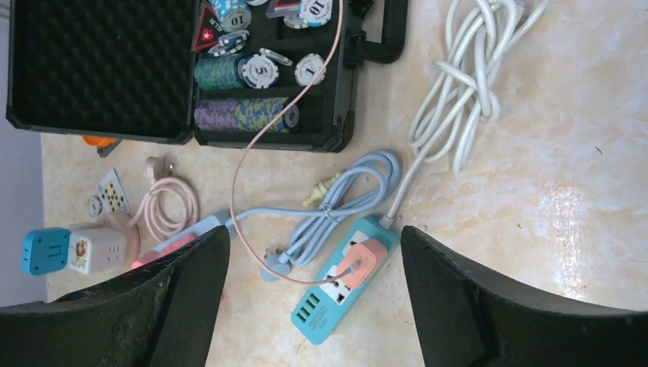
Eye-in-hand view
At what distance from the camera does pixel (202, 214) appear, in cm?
49.8 centimetres
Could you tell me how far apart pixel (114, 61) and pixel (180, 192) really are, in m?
0.197 metres
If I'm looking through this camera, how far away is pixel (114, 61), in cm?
42.6 centimetres
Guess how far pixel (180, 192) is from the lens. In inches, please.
20.0 inches
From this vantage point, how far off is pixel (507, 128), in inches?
12.7 inches
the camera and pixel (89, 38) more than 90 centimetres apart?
nope
